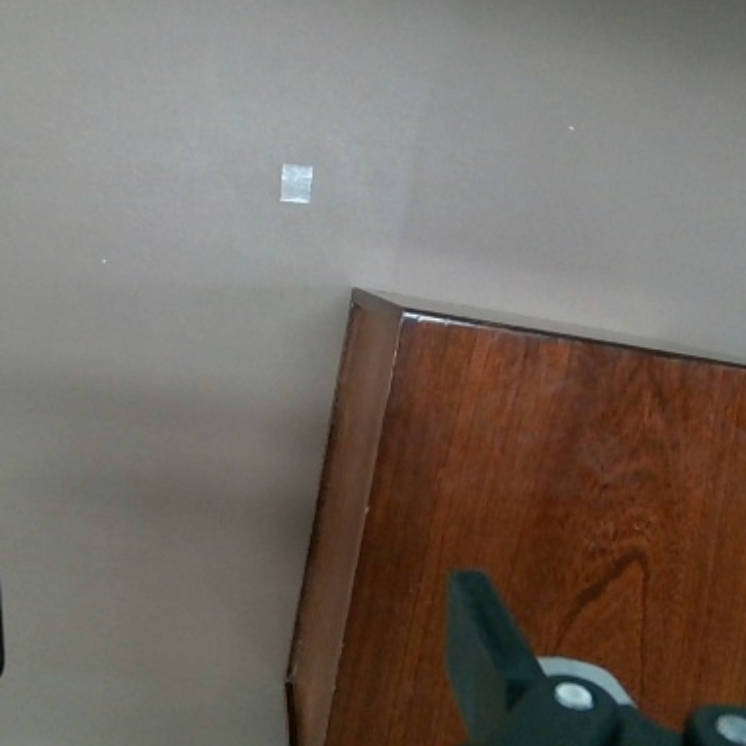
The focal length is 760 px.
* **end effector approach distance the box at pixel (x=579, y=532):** 25.4 cm.
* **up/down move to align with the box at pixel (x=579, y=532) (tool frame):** 8.9 cm down.
